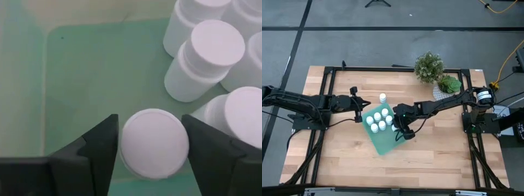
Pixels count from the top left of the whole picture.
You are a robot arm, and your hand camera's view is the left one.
Operator: Along the viewing direction, how far away is the bottle seen at (155, 142) in centimetres? Answer in a sentence.
Robot: The camera depth at the bottle seen at (155, 142) is 9.1 cm.
Operator: distance from camera to the spot at (171, 131) in centimetres? Answer in a sentence.
Robot: From the lens, the spot at (171, 131) is about 9.3 cm away.
Operator: I need to know: is the spot at (215, 159) over 3.4 cm from the camera? Answer yes or no.
Robot: Yes
Operator: How far is the spot at (16, 91) from where the picture was taken in centimetres? Answer in a sentence.
Robot: The spot at (16, 91) lies at roughly 13.2 cm from the camera.
Operator: How far away does the spot at (23, 17) sit from the point where this was shot in centimetres? Answer in a sentence.
Robot: Looking through the camera, the spot at (23, 17) is about 15.3 cm away.
Operator: Distance from camera: which is greater, the spot at (154, 28) or the spot at (40, 122)? Answer in a sentence.
Robot: Looking at the spot at (154, 28) and the spot at (40, 122), the one further back is the spot at (154, 28).
